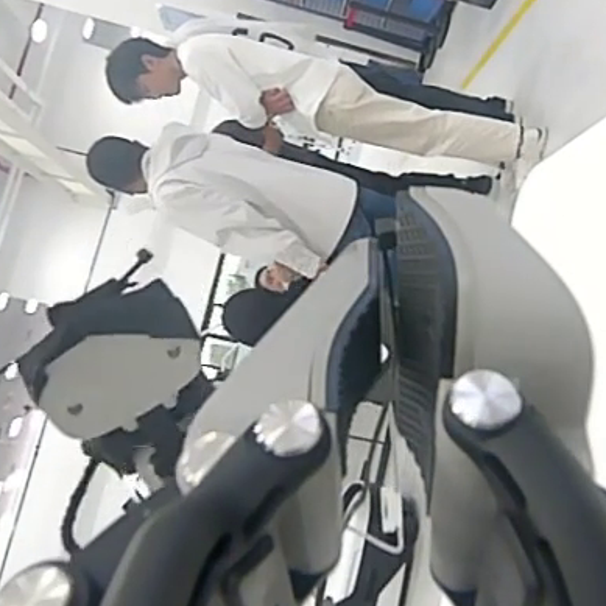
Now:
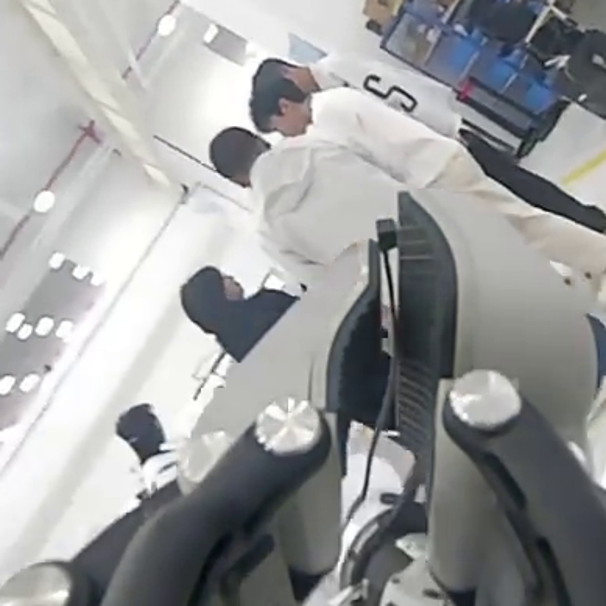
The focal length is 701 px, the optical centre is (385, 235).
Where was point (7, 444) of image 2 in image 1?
[12, 493]
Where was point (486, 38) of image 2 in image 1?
out of view
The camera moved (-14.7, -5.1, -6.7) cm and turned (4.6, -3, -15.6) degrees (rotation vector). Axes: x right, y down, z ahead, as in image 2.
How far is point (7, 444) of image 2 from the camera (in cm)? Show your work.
Match in image 1: (12, 493)
Lens distortion: small
Corrected for the turn = (12, 493) rotated by (-4.6, 3, 15.6) degrees = (-14, 443)
Shift in x = -14 - 7 = -21 px
Pixels from centre = -14 - 385 = -399 px
Depth = (focal length * move right - pixels from centre * move ahead) / shift = (701 * (-14.7) - (-399) * (-6.7)) / (-21) = (-10304.7 - 2673.3) / (-21) = -12978 / (-21) = 618.0 cm
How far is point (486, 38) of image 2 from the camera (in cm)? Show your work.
Match in image 1: out of view, so can't triangulate
Estimated depth ≈ 502.4 cm
